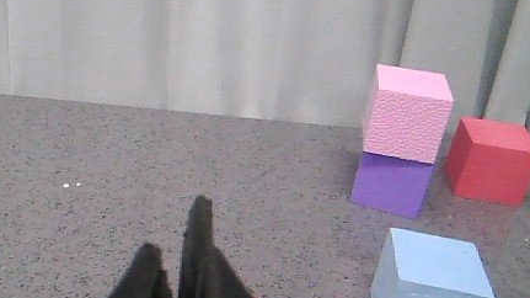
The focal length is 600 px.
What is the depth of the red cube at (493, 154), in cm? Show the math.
Real span ≈ 7.9 cm
Opposite edges: (486, 199), (499, 122)
Apparent span = sqrt((499 - 486)^2 + (199 - 122)^2) = 78 px
Distance = focal length * real span / apparent span = 600 * 7.9 / 78 = 60.8 cm
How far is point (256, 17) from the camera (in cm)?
66.5
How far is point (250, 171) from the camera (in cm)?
60.6
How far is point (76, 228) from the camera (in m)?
0.500
